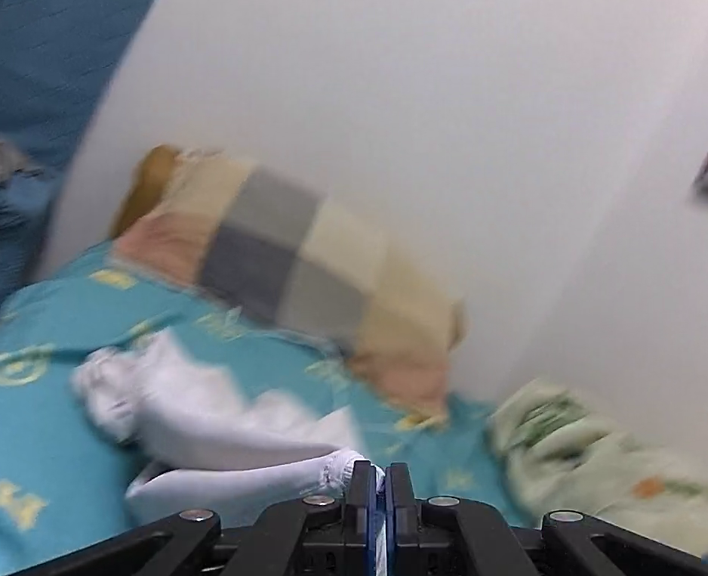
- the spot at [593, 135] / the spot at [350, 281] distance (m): 0.854
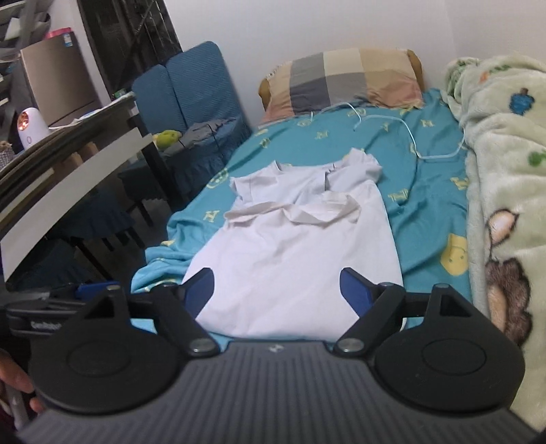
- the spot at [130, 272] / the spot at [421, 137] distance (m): 1.510
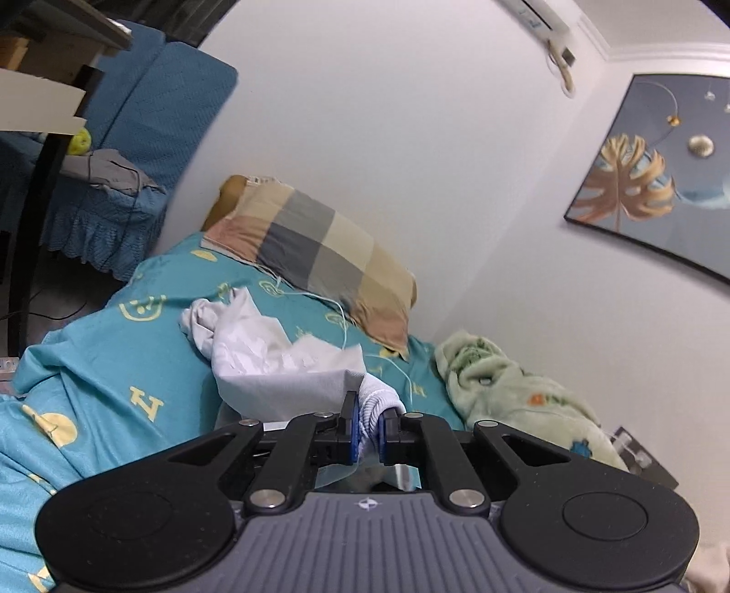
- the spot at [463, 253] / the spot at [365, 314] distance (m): 0.676
